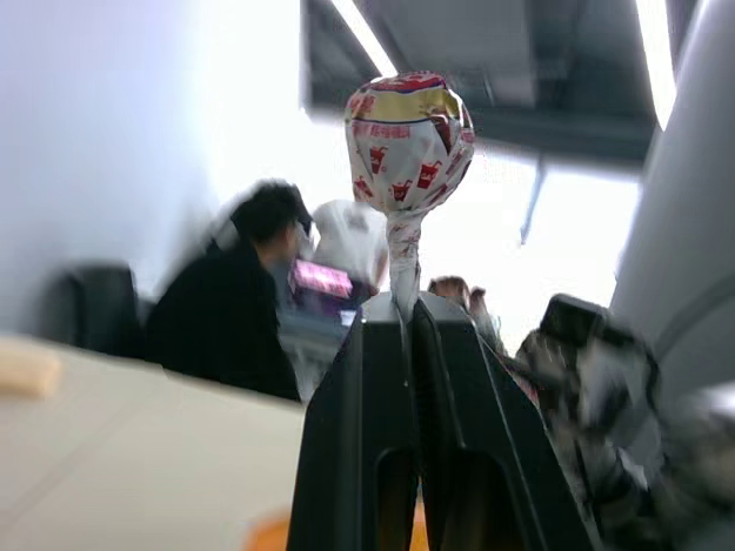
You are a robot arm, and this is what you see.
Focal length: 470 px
1. Out of the spot at pixel (380, 356) and the spot at pixel (613, 472), which one is the farther away?
the spot at pixel (613, 472)
2. Out of the spot at pixel (399, 102) and the spot at pixel (401, 400), which one is the farther away?
the spot at pixel (399, 102)
3. Out of the spot at pixel (581, 301) and the spot at pixel (382, 334), which one is the farther away?
the spot at pixel (581, 301)
4. Depth reading at the spot at pixel (463, 167)? Roughly is fine. Don't use digits.
ten centimetres
5. How far would I have to move to get from the spot at pixel (581, 301) to the spot at pixel (399, 102) in a straight line? Roughly is fine. Don't use digits.
twenty-nine centimetres
